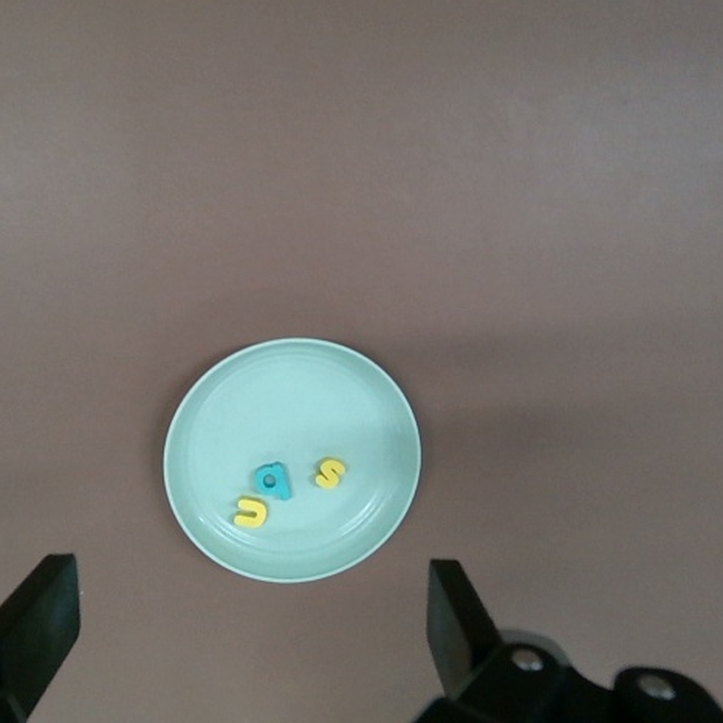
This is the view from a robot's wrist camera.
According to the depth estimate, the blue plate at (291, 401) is 47.4 cm from the camera.
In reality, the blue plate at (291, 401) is 19.7 cm wide.
